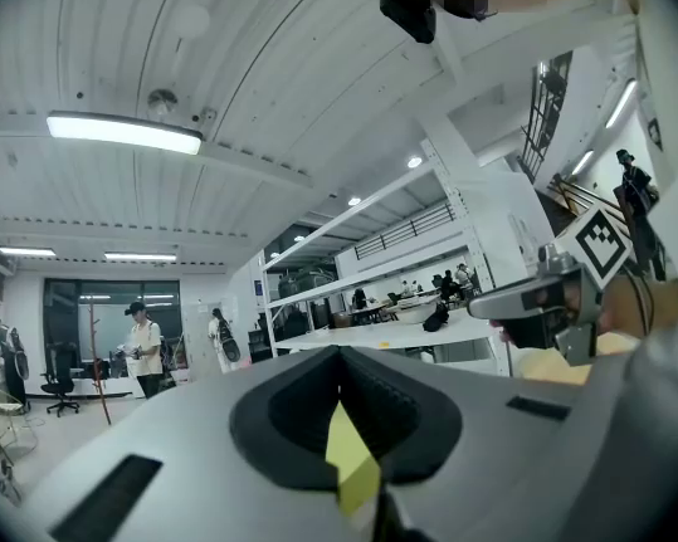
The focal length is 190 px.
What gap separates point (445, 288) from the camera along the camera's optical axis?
5.812 metres

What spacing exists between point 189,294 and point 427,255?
5.047 meters

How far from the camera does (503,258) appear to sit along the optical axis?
985mm

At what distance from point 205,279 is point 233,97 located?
4.436 metres

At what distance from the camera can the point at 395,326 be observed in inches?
56.09

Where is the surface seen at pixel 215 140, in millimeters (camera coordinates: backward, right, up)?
(-1337, -1154, 1211)

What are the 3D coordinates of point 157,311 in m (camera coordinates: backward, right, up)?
(-3.379, -4.203, -1.034)

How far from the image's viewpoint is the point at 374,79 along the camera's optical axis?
1146mm

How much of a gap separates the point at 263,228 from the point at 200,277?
255.1 centimetres

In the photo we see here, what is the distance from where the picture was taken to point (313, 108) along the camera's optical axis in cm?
133.9

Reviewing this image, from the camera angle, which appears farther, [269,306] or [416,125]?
[269,306]

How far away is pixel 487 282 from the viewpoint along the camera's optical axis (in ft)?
2.376

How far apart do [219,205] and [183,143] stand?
59.49 inches

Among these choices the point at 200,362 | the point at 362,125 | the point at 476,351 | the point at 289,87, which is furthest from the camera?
the point at 200,362

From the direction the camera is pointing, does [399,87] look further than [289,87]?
Yes

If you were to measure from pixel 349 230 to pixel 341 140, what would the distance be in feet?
3.605

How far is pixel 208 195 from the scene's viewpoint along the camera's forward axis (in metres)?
2.045

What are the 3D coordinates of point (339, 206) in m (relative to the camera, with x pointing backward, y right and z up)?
(-6.978, 0.010, 2.451)

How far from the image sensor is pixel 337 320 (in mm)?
6776

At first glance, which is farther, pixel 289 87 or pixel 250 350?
pixel 250 350

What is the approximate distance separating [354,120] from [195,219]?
2.646m

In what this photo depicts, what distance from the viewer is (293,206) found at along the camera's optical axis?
2606 mm

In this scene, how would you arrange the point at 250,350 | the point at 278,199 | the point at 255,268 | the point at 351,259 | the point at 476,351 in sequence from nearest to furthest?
1. the point at 476,351
2. the point at 278,199
3. the point at 250,350
4. the point at 255,268
5. the point at 351,259
